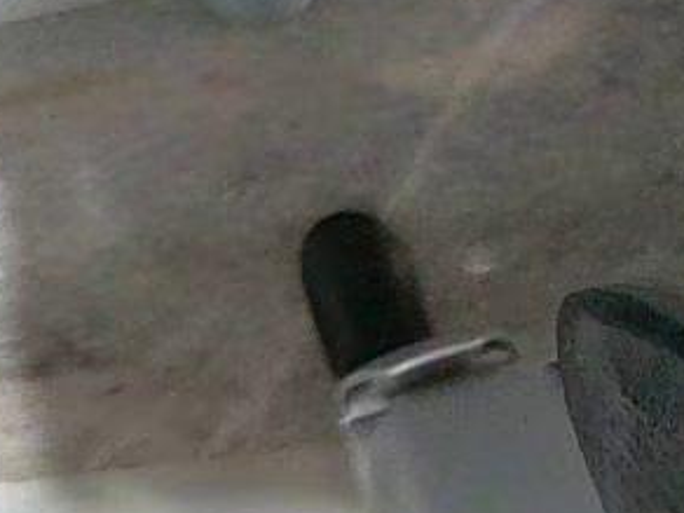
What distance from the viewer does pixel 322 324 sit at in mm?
606

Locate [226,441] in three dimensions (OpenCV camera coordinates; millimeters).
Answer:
(-80, 126, 642)

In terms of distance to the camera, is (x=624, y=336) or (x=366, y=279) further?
(x=366, y=279)

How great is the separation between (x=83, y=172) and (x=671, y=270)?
0.382 meters

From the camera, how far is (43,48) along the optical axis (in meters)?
0.595

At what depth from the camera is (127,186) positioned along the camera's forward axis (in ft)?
1.988

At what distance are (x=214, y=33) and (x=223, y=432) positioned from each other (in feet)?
0.869

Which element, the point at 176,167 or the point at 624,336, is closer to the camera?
the point at 624,336

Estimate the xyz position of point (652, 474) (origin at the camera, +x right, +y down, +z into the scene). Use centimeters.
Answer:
(2.7, 1.9, 8.9)

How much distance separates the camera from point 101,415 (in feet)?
2.095

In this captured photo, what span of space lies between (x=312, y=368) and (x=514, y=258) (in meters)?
0.148

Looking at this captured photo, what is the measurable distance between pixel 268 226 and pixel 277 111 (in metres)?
0.074

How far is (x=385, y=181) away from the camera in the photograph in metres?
0.615

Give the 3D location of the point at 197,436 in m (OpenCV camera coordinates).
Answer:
(-0.099, 0.123, 0.641)

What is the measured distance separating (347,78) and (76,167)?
185mm

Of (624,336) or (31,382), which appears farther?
(31,382)

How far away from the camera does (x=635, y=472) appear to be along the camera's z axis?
92mm

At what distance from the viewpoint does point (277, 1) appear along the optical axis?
548mm

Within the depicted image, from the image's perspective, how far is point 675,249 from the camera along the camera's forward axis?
2.072 feet

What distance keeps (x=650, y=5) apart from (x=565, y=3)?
0.165ft

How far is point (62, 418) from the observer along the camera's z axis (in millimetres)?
638
